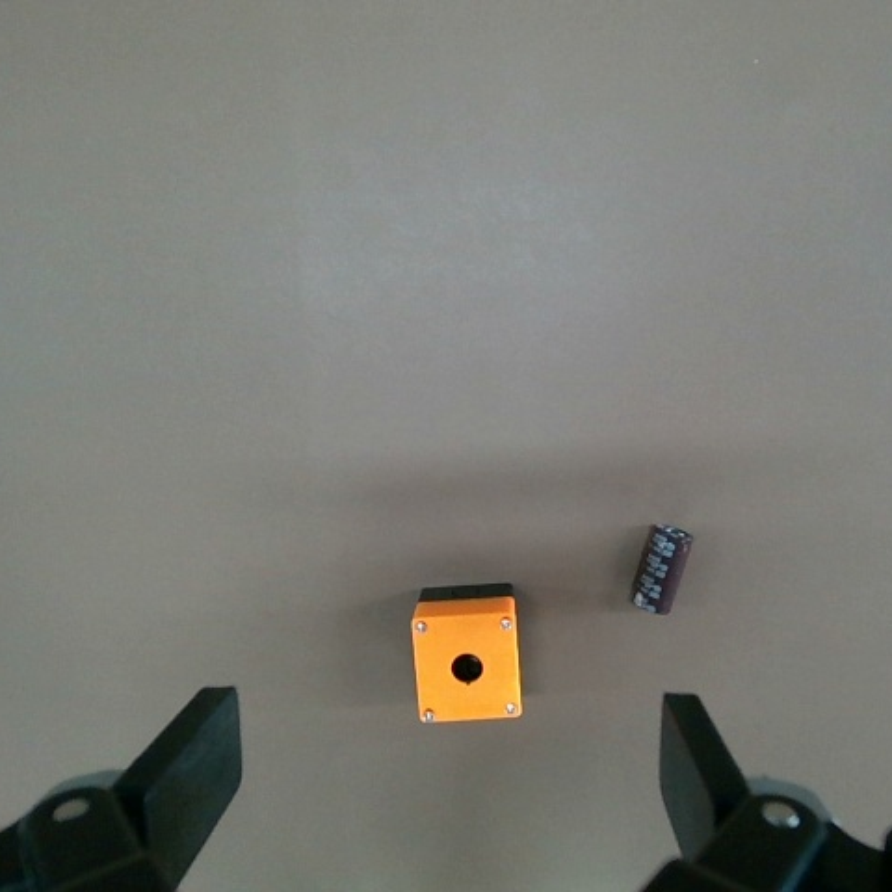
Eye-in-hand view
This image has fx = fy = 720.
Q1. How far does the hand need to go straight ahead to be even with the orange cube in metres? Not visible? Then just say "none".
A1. Still 0.327 m.

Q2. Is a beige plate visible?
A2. No

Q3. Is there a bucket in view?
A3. No

